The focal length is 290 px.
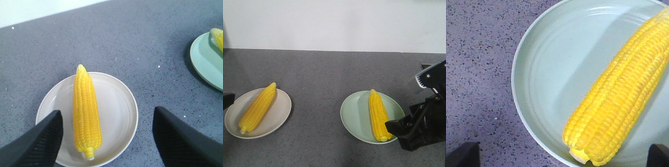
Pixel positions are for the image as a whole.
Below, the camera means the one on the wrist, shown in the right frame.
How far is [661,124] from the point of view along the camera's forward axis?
0.279m

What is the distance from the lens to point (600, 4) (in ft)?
1.059

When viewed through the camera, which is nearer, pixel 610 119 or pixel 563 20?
pixel 610 119

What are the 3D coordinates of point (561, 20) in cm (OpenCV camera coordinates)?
(0.5, -6.9, 31.9)

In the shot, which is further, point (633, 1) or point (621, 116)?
point (633, 1)

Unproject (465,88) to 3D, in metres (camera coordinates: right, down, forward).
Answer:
(-0.096, 0.006, 0.310)

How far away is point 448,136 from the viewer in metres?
0.290

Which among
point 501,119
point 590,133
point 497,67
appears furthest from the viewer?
point 497,67

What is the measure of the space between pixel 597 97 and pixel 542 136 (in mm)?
62

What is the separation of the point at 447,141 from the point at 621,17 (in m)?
0.223

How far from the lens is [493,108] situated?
30.0cm

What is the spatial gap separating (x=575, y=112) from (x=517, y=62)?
0.268 feet

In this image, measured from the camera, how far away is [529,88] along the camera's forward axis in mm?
292

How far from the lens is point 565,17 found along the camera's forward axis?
12.58 inches

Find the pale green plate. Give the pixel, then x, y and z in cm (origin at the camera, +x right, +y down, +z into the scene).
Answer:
(554, 71), at (-0.4, -1.2, 30.5)

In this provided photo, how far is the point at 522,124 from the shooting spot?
292 mm

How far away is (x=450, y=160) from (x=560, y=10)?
0.246m

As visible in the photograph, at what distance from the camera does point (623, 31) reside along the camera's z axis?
1.056ft
